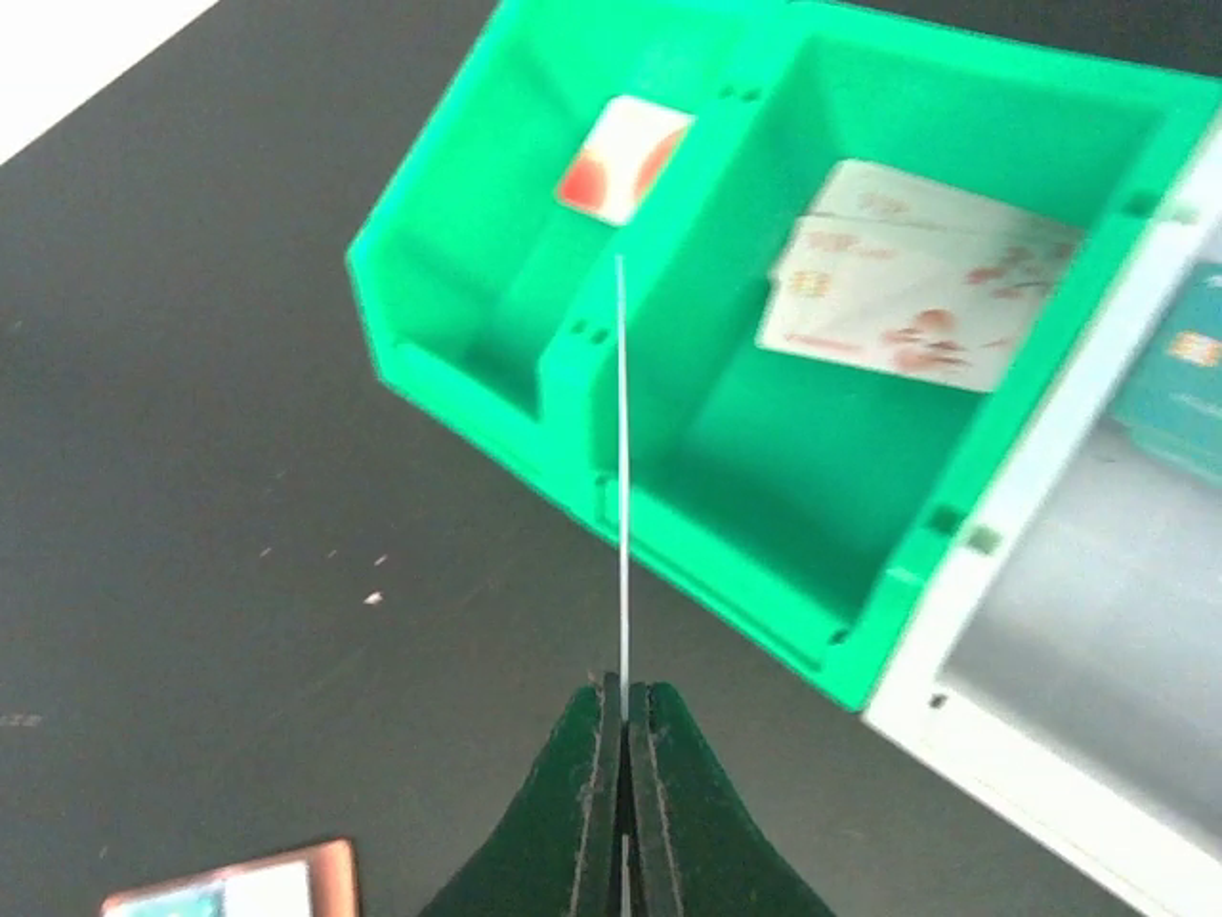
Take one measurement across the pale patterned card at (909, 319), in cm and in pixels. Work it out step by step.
True size ≈ 5.3 cm
Opposite edges: (899, 373), (928, 229)
Size in pixels = √((928 - 899)² + (373 - 229)²) = 147 px
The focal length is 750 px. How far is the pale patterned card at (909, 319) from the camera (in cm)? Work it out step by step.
Depth = focal length × true size / size in pixels = 750 × 5.3 / 147 = 27.0 cm
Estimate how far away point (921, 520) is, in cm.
18.1
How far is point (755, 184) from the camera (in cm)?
24.5
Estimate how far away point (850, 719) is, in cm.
24.7
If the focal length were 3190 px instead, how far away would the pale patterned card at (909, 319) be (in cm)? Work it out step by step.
Depth = focal length × true size / size in pixels = 3190 × 5.3 / 147 = 115.0 cm
